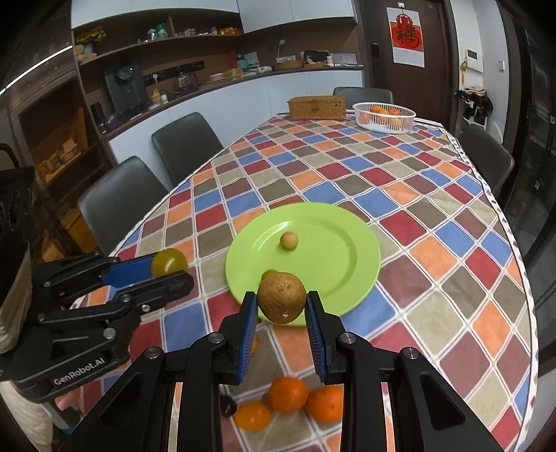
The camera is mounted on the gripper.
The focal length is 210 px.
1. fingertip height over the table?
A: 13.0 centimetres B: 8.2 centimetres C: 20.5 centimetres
A
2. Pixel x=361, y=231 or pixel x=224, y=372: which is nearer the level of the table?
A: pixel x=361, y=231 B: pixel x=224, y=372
A
